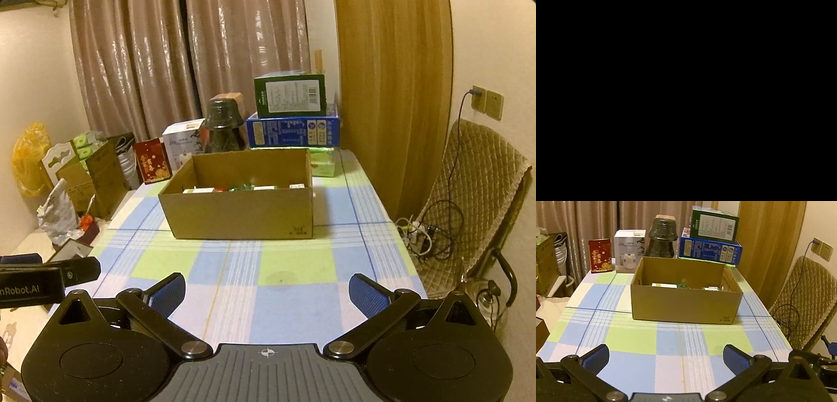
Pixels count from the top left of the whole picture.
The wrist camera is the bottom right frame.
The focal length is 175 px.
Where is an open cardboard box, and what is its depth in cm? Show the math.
Pixel: (684, 304)
Opposite edges: (630, 287), (742, 294)
Apparent span = sqrt((742 - 630)^2 + (294 - 287)^2) = 112 px
Actual span ≈ 33.4 cm
Depth = focal length * actual span / apparent span = 175 * 33.4 / 112 = 52.2 cm
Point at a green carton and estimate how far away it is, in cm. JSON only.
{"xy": [715, 223], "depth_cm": 66.1}
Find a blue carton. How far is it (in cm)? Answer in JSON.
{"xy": [711, 249], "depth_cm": 72.5}
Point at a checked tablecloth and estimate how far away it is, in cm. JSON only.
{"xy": [633, 339], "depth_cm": 49.1}
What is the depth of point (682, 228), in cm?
160.9
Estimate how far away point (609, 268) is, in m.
0.793
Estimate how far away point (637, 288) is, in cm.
49.0
